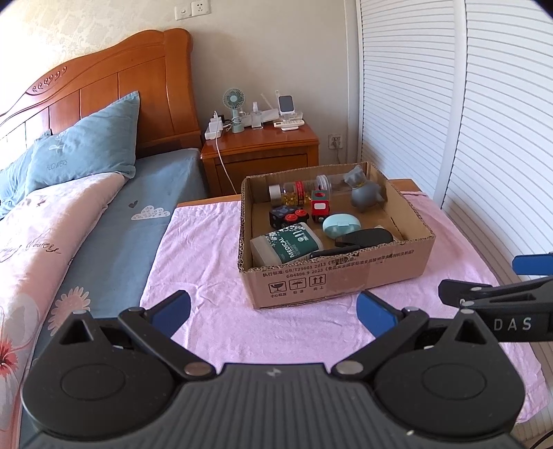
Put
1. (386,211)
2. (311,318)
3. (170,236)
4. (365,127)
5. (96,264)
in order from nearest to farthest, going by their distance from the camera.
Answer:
(311,318)
(386,211)
(170,236)
(96,264)
(365,127)

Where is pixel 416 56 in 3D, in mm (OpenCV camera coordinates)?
(478, -589, 611)

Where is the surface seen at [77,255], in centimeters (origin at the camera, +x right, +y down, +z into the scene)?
(-54.7, 6.5, 56.3)

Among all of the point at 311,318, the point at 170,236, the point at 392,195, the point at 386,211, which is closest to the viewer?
the point at 311,318

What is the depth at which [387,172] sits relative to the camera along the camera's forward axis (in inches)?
42.39

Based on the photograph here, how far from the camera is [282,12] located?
89.9 cm

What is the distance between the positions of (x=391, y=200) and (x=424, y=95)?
561 mm

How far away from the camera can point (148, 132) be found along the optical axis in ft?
3.354

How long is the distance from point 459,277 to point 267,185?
37.1 centimetres

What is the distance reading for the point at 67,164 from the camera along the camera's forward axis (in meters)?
0.792

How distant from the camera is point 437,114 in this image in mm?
619

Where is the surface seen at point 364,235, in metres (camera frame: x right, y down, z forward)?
(0.130, 0.005, 0.352)

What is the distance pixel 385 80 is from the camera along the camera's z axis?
2.884 ft

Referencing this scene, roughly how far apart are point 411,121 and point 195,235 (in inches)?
32.86

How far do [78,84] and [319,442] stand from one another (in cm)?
152.1

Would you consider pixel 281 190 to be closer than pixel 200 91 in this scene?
Yes

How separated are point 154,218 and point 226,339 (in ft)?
1.642

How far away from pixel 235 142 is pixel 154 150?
0.407 metres

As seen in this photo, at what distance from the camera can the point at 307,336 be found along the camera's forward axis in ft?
0.942

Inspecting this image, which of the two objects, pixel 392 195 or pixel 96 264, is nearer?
pixel 392 195

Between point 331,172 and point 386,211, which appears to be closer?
point 386,211

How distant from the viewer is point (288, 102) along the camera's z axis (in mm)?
1013

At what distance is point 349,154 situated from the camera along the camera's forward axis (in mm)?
1404
